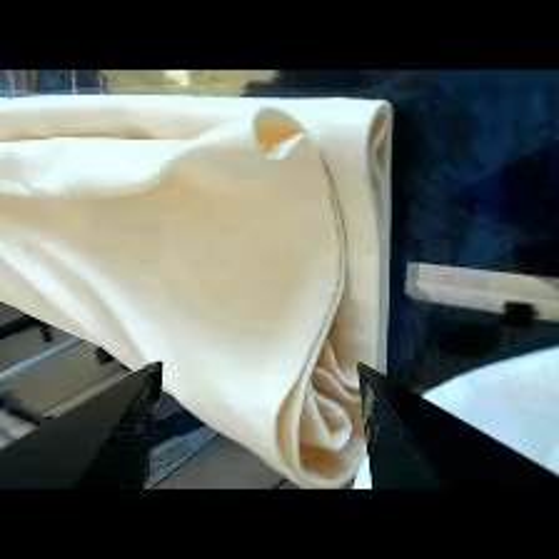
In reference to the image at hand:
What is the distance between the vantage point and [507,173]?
0.191 m

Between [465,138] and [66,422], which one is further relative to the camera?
[465,138]

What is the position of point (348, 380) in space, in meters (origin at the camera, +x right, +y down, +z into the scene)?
(0.045, 0.031, 0.246)

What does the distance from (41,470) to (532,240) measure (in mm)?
170

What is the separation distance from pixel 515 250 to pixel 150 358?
0.168m

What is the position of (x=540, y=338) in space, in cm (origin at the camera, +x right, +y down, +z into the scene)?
(10.5, 1.0, 20.3)

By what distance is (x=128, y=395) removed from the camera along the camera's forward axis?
0.141 m

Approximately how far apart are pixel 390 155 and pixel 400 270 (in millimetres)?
47

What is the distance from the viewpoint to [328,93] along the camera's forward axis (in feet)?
0.743

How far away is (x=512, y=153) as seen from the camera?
0.187 m

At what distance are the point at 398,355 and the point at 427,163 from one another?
0.277 feet

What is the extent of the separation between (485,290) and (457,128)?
5.9 centimetres

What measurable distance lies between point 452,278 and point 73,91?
242mm

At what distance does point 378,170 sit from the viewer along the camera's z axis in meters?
0.210

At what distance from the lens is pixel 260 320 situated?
0.817 ft

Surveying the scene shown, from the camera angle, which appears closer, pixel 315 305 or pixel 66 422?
pixel 66 422

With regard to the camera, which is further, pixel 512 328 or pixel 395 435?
pixel 512 328

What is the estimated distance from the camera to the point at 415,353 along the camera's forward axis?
0.243 meters

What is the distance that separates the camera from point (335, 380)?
24.4 cm

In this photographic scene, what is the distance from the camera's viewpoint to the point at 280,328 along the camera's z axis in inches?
9.63

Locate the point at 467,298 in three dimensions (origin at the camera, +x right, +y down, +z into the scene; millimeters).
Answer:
(85, -4, 217)
